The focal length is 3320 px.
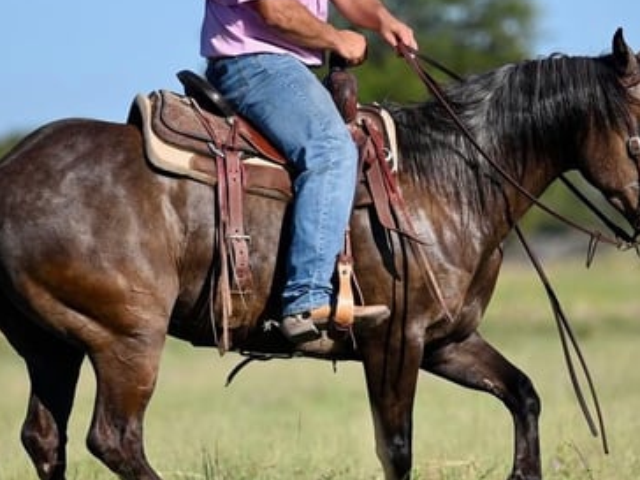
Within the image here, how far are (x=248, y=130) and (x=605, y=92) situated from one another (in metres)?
1.77

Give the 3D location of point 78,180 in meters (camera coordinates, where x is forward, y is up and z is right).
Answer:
(14.82, 0.27, -1.08)

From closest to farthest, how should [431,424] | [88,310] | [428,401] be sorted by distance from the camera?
[88,310]
[431,424]
[428,401]

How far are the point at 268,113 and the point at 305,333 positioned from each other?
1.04m

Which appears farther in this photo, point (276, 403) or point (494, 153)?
point (276, 403)

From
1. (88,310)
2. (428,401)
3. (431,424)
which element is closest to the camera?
(88,310)

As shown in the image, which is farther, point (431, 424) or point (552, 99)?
point (431, 424)

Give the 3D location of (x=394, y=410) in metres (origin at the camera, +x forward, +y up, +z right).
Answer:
(15.40, -0.79, 0.35)

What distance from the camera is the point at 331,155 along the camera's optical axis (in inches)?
581

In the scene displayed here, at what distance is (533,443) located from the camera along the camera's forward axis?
15.9 metres

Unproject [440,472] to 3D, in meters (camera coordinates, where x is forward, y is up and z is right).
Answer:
(18.22, -1.27, 0.66)

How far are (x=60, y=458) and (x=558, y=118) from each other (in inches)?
115

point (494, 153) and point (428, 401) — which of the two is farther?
point (428, 401)

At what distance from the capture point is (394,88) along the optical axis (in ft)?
262

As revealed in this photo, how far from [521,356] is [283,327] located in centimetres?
2601

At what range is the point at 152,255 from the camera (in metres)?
14.8

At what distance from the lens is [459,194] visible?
15.9 meters

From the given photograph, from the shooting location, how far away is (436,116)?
16.3 meters

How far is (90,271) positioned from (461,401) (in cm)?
1693

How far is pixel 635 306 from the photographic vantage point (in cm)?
5695

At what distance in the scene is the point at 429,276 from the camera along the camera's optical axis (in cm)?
1536

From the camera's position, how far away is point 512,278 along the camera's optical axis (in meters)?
74.4

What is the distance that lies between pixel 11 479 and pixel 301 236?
18.1 feet
